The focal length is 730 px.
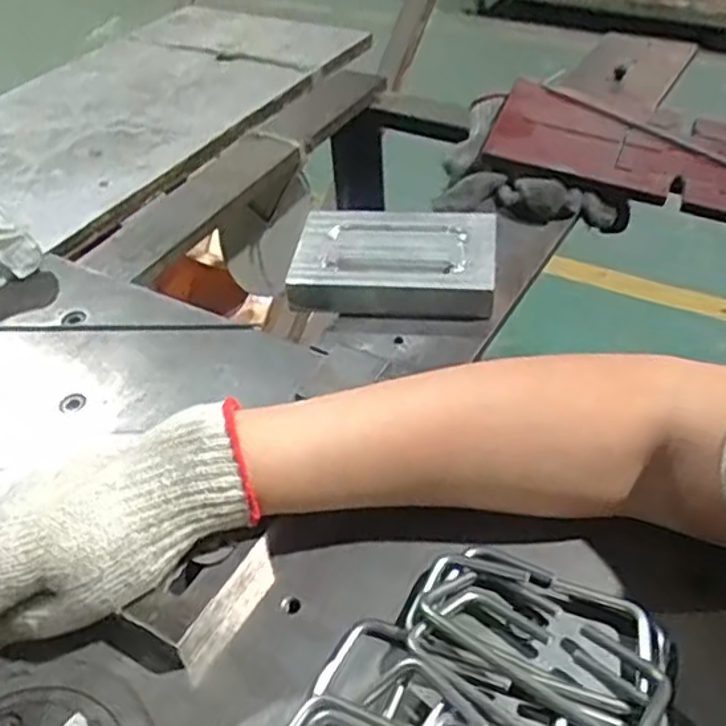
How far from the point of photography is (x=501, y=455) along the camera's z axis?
0.346 meters

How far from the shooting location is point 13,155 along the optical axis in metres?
0.743

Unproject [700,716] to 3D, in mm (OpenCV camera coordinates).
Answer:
(144, 151, 312)

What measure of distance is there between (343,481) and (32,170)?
550 millimetres

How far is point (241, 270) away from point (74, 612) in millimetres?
532

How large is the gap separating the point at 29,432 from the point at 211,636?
189 millimetres

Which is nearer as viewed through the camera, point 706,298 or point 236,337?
point 236,337

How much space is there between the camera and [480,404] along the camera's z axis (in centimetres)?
34.9

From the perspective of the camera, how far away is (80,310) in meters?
0.535

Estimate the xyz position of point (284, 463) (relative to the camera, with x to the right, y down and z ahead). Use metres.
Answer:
(-0.036, 0.046, 0.337)

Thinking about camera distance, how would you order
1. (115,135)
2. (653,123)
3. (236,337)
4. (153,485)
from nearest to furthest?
(153,485) → (236,337) → (653,123) → (115,135)

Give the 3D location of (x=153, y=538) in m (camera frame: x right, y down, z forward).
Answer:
(-0.093, 0.077, 0.323)

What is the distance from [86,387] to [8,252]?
6.27 inches

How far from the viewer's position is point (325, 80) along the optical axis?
92.6 centimetres

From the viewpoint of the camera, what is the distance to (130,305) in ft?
1.755

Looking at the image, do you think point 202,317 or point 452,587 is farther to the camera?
point 202,317

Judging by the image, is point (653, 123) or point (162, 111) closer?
point (653, 123)

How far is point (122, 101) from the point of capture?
0.842 meters

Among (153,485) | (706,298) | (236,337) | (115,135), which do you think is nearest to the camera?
(153,485)

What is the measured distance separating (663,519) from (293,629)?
0.187 meters

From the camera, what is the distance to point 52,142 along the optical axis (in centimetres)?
76.3

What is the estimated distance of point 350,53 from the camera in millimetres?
984

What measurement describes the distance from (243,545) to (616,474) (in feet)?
0.596
